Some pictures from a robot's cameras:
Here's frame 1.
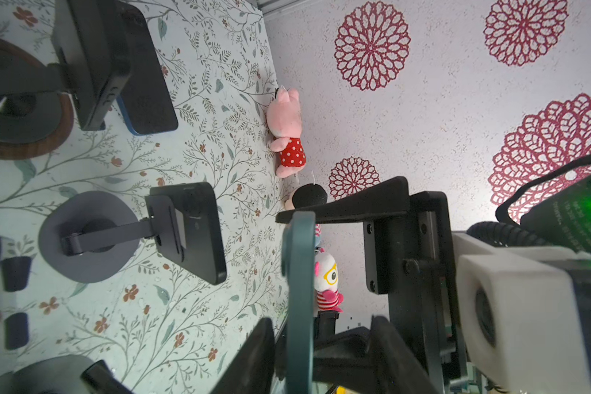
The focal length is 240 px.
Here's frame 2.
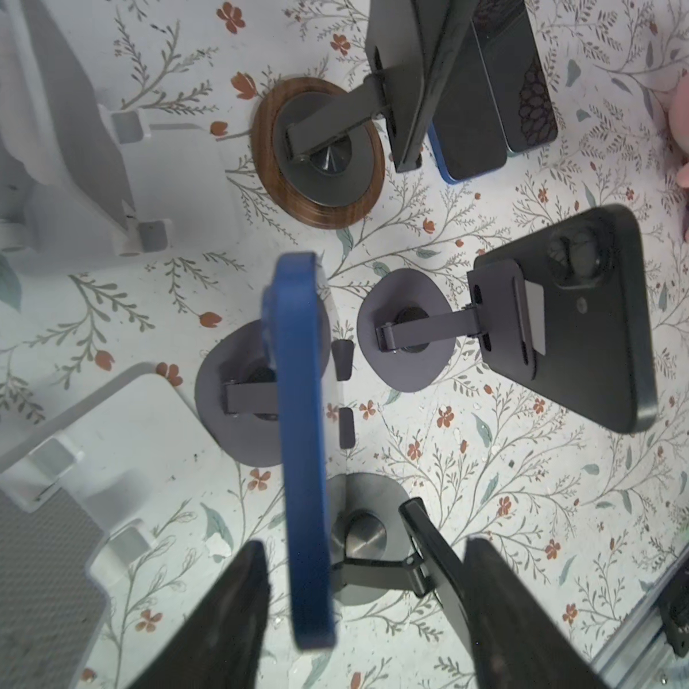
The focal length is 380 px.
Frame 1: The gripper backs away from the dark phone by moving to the right.
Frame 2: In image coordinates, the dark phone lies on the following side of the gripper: right.
